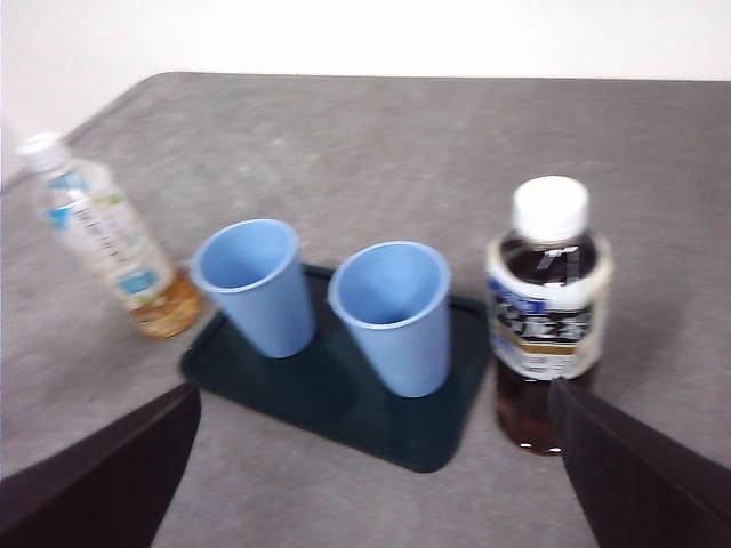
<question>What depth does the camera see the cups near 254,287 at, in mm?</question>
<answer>382</answer>
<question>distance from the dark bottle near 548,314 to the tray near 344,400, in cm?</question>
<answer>21.6</answer>
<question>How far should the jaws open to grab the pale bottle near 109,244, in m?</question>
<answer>0.060</answer>
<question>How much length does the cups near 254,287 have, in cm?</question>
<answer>12.2</answer>
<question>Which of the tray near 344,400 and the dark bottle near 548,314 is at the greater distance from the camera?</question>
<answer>tray</answer>
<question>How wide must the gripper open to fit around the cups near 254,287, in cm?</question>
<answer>7.4</answer>
